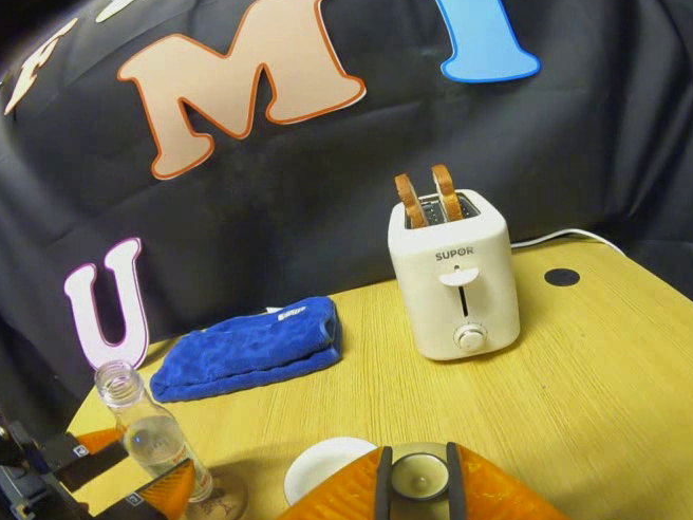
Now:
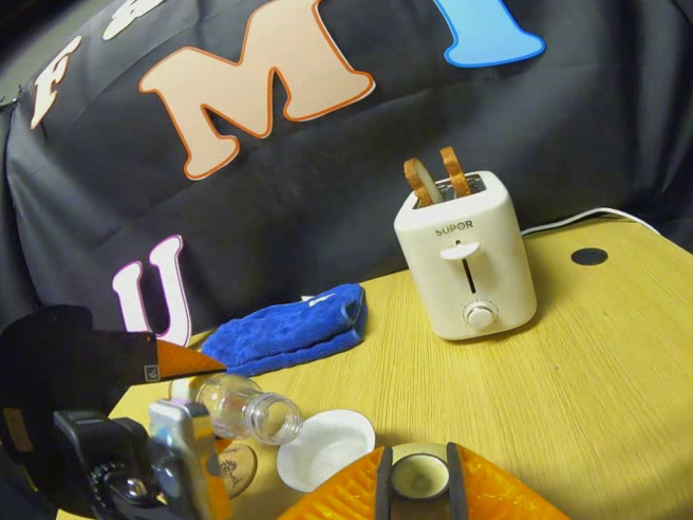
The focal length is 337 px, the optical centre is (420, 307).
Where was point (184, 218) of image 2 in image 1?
[144, 219]
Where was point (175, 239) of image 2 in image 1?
[134, 241]
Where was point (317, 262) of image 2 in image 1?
[285, 273]
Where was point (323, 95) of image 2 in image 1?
[310, 98]
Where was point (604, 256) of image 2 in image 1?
[576, 277]
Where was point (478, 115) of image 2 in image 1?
[465, 132]
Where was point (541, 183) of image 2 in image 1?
[518, 203]
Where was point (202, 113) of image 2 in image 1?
[179, 107]
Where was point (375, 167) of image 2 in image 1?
[354, 178]
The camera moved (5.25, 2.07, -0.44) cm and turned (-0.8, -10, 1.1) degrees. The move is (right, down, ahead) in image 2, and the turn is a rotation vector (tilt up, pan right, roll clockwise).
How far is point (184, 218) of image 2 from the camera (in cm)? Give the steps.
Same point in image 1: (144, 219)
Lens distortion: too large to triangulate
Depth by eye ≈ 54.5 cm
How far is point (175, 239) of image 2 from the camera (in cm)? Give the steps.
Same point in image 1: (134, 241)
Lens distortion: too large to triangulate
Depth by eye ≈ 56.9 cm
